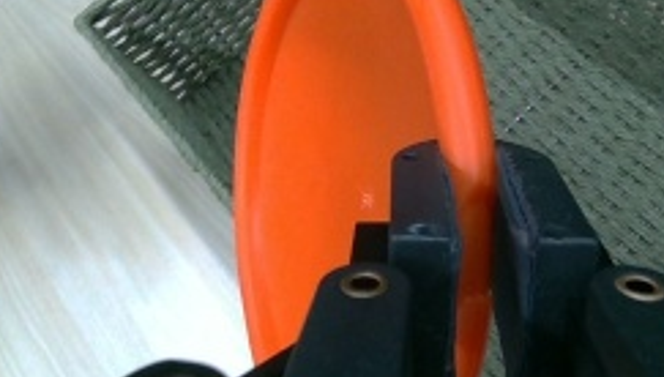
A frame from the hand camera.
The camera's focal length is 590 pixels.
From the camera's point of view, how much farther is point (151, 241) than point (258, 269)? Roughly is fine.

18 cm

What's the camera depth reading for point (441, 222)? Roughly is fine.

8 cm

Which of these is closer to the viewer: point (88, 50) or point (454, 151)?

Point (454, 151)

How far away from the viewer does point (50, 102) sit? Roughly is fine.

50 cm

I want to know how far point (83, 258) is from the camera. Roughly is fine.

44 cm

